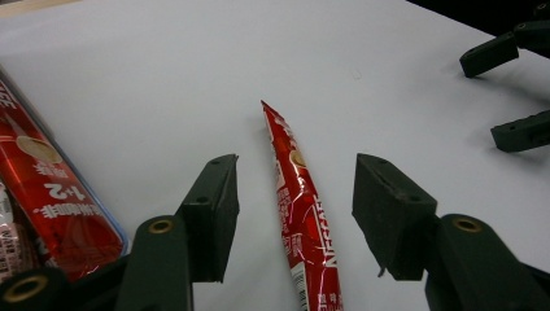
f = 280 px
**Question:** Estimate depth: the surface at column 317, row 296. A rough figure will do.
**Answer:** 116 millimeters.

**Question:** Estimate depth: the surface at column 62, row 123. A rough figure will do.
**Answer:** 189 millimeters.

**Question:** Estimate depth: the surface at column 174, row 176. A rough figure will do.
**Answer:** 168 millimeters.

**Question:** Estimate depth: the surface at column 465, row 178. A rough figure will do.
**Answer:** 183 millimeters.

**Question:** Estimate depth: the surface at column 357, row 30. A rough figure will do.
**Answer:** 300 millimeters.

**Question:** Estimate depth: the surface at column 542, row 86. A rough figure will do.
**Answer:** 261 millimeters.

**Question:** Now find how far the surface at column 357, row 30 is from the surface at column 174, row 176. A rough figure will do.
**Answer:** 248 millimeters.

